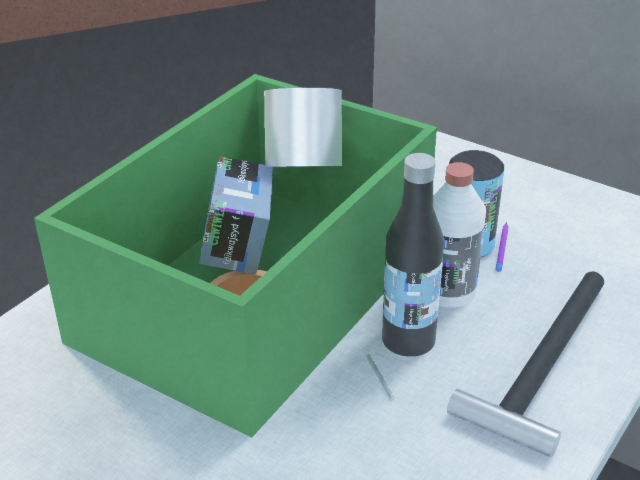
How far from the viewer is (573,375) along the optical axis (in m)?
1.014

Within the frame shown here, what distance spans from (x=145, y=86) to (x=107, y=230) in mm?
2051

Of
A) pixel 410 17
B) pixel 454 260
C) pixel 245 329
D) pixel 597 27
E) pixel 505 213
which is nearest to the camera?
pixel 245 329

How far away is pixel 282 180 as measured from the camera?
1.273 m

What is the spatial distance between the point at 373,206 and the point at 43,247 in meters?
0.347

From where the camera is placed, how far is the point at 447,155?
1380 millimetres

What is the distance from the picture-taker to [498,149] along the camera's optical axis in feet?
5.204

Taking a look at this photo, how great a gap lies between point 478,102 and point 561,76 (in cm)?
15.7

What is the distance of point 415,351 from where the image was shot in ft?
3.396

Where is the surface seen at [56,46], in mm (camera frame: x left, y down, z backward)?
(902, -663, -3263)

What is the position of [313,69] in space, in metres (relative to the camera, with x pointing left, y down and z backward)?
(0.021, -0.556, -3.107)

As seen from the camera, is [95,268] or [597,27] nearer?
[95,268]

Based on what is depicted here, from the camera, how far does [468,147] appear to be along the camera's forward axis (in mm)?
1398

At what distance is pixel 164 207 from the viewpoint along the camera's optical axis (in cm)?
112.4

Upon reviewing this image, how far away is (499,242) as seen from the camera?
3.962ft

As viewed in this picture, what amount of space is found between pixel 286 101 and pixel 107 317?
315 millimetres

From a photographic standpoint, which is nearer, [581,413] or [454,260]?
[581,413]
